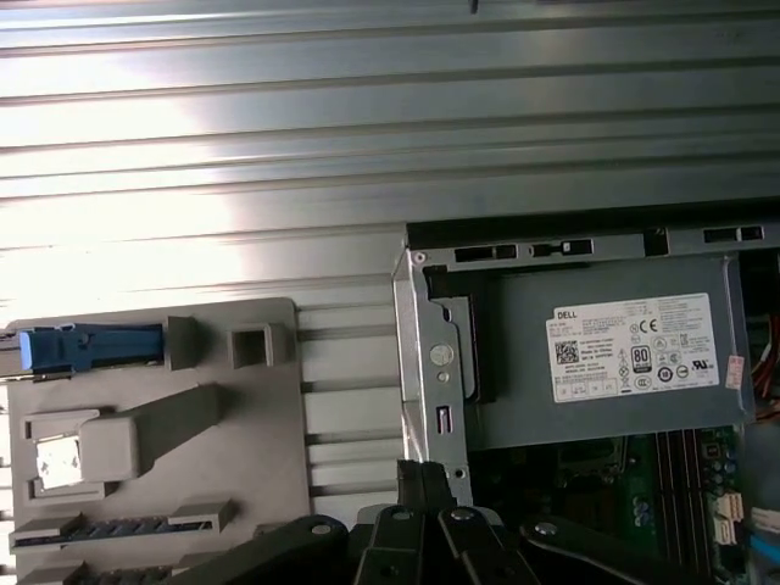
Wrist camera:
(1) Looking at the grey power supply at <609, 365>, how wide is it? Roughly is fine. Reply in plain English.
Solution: The physical width of the grey power supply at <609, 365> comes out to 8 cm.
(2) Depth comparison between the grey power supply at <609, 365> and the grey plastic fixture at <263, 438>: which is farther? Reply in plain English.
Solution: Of the pair the grey power supply at <609, 365> and the grey plastic fixture at <263, 438>, the one farther out is the grey plastic fixture.
